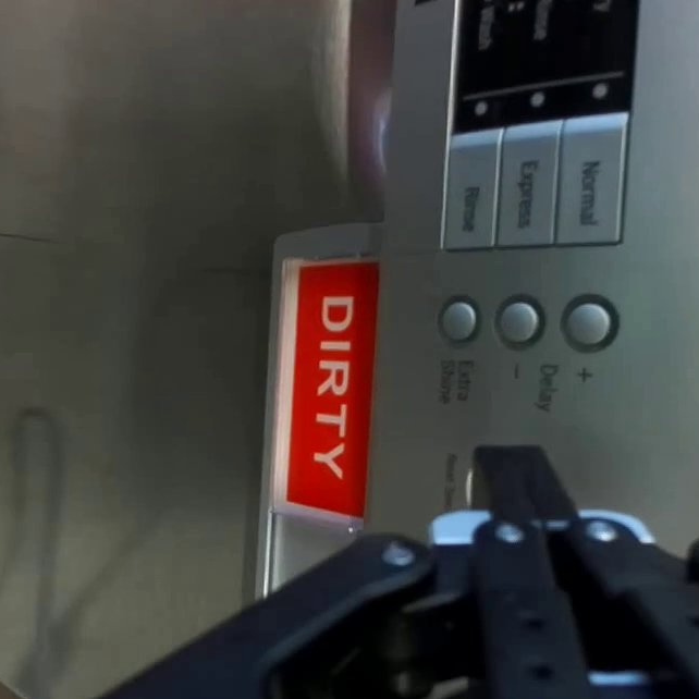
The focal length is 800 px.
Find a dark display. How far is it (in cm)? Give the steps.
Pixel: (544, 58)
Edges: (457, 66), (633, 66)
Apparent size = 633 − 457 = 176 px
Actual size ≈ 4.4 cm
Depth = focal length × actual size ÷ apparent size = 800 × 4.4 ÷ 176 = 20.0 cm
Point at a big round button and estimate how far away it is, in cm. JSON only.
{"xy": [520, 317], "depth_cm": 19.2}
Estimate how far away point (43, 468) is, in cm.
39.9
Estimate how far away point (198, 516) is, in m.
0.308
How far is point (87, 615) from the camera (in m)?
0.367
